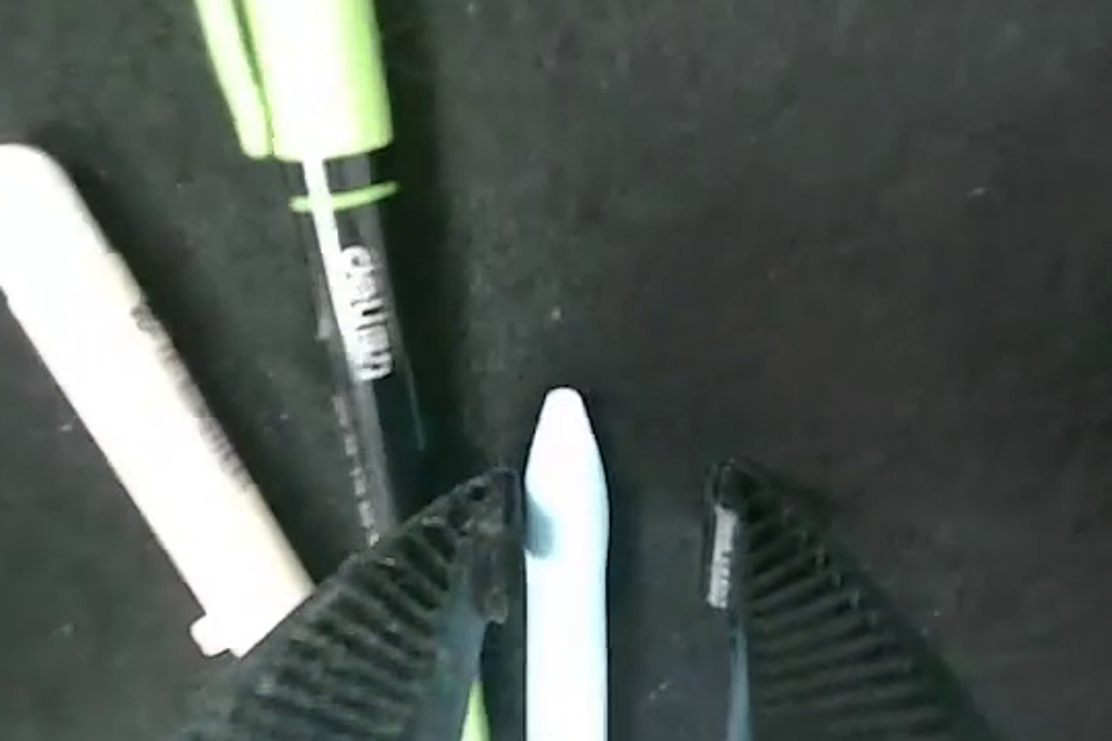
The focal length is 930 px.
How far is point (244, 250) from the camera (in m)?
0.115
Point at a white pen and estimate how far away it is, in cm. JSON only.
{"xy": [118, 387], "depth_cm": 11.5}
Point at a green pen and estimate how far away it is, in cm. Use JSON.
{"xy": [301, 38], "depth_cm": 9.5}
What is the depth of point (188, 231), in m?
0.115
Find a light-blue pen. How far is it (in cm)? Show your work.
Location: (563, 614)
Opposite edges: (526, 632), (606, 632)
Span in the image = 606 − 526 = 80 px
Physical span ≈ 1.1 cm
Depth = focal length × physical span / span in the image = 930 × 1.1 / 80 = 12.8 cm
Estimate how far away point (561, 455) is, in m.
0.121
